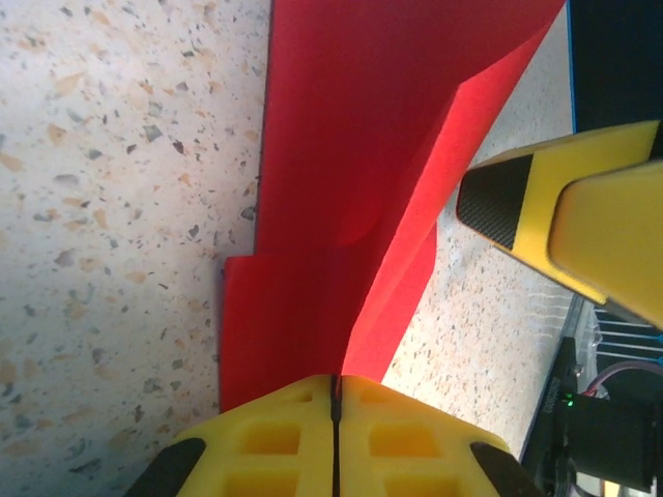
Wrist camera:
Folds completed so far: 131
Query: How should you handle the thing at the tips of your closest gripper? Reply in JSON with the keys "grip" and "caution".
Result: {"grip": "pinch it lightly near an edge or fold", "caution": "move slowly so it does not tear or crease further"}
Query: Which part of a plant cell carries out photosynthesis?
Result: The chloroplast
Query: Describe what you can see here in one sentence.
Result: A folded red sheet lies on a pale speckled surface, with yellow gripper jaws at its lower end and another yellow and black gripper-like part to the right.
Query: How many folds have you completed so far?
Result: 131 folds
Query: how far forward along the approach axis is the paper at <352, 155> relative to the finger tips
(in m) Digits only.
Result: 0.029
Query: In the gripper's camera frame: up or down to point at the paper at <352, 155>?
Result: up
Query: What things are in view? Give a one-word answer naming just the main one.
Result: Paper
